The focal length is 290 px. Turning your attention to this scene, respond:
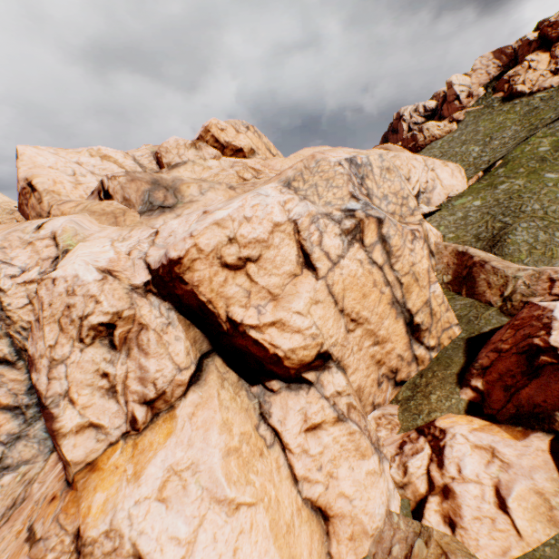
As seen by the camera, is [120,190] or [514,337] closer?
[514,337]

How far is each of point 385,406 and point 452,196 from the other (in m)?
30.8

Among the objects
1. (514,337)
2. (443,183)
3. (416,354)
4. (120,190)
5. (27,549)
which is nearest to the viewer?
(27,549)

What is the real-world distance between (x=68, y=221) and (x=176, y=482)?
17212 mm

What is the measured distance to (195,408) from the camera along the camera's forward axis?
13563 mm

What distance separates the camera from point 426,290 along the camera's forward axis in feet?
62.5

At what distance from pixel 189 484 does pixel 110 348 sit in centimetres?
682

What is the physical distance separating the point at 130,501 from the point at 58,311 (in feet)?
30.0

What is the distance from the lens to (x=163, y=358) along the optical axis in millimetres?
13437

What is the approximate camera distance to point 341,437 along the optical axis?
13.8 m

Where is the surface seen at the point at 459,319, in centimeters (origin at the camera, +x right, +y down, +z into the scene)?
(1375, 307, 2234)

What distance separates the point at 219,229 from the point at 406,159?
2926 centimetres

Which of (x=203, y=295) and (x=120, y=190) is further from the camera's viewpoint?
(x=120, y=190)

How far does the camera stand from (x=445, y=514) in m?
12.1

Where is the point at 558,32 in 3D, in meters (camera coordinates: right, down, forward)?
(55.80, -49.54, 58.82)

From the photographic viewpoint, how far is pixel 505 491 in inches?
463

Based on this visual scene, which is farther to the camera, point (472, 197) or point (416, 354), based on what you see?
point (472, 197)

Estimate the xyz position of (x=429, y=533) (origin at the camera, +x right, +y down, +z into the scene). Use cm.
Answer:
(586, 991, 1139)

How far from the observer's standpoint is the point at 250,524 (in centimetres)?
1096

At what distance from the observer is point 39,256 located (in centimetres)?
1773

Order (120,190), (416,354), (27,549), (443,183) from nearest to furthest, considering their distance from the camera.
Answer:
(27,549), (416,354), (120,190), (443,183)

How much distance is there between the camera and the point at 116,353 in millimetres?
13532

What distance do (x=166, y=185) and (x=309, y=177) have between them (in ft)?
42.9
